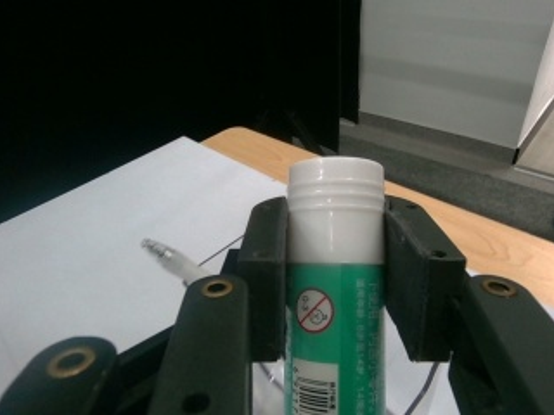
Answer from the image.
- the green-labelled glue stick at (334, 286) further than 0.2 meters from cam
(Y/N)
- N
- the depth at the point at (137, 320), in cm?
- 31.8 centimeters
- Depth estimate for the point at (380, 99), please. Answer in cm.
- 178.6 centimeters
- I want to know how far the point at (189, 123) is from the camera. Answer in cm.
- 118.2 centimeters
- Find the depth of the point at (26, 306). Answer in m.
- 0.348 meters
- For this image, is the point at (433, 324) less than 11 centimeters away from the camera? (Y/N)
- Y
